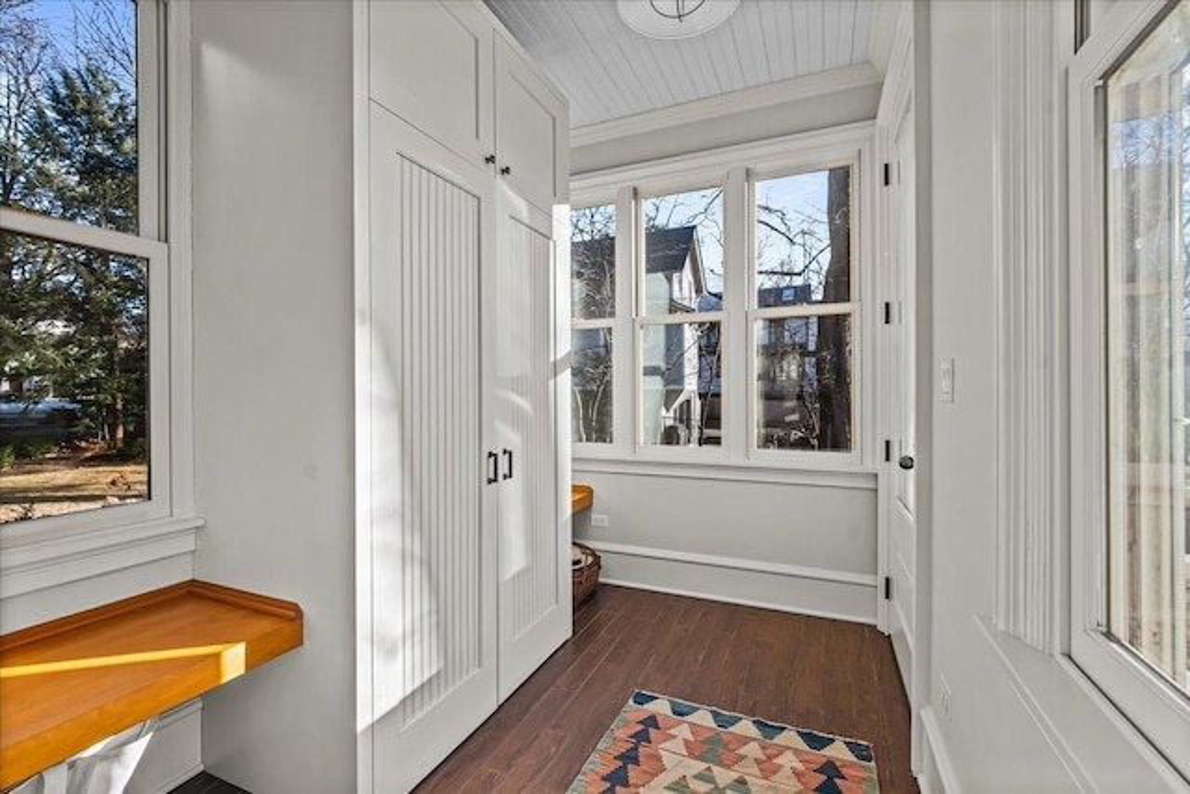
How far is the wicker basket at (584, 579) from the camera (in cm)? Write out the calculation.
Endpoints: (580, 542), (578, 609)
True size ≈ 39.2 cm
Size in pixels = √((580 − 578)² + (609 − 542)²) = 67 px
Focal length ≈ 550 px
Distance from the camera = focal length × true size / size in pixels = 550 × 39.2 / 67 = 321.8 cm
